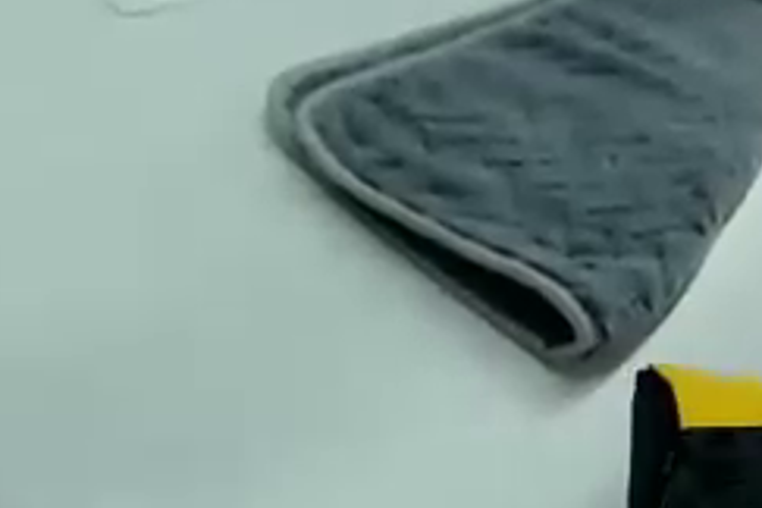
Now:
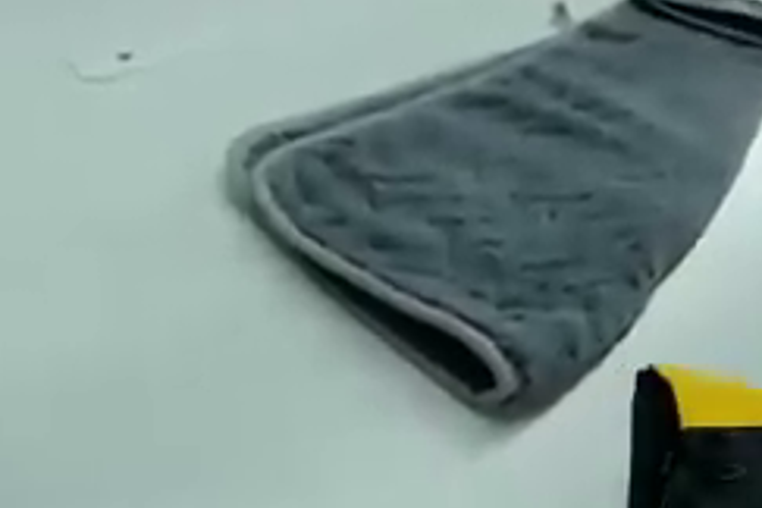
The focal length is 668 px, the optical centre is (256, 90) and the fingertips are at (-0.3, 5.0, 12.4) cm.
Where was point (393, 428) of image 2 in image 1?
[450, 383]
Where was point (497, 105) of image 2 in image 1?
[541, 45]
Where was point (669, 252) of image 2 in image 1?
[728, 198]
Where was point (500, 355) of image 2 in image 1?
[577, 306]
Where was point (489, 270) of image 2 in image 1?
[556, 215]
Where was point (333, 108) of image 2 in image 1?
[376, 47]
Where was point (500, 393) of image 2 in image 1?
[578, 347]
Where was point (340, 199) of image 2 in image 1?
[392, 140]
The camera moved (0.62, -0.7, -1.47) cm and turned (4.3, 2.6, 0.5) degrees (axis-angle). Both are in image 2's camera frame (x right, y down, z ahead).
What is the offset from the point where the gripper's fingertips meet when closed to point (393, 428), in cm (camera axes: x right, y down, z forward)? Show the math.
In image 1: (450, 383)
Lens distortion: too large to triangulate
Estimated depth: about 16.5 cm
Right of the camera: about 3.8 cm
Down from the camera: about 9.3 cm
From the fingertips = (right, down, depth) - fingertips = (3.8, 9.3, 16.5) - (-0.3, 5.0, 12.4) = (4.1, 4.3, 4.1) cm
Between the fingers? no
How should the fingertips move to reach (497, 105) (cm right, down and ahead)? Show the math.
In image 1: (541, 45)
Lens distortion: too large to triangulate
Estimated depth: about 33.7 cm
Right of the camera: about 12.7 cm
Down from the camera: about 0.8 cm
From the fingertips = (right, down, depth) - fingertips = (12.7, 0.8, 33.7) - (-0.3, 5.0, 12.4) = (13.0, -4.2, 21.3) cm
Between the fingers? no
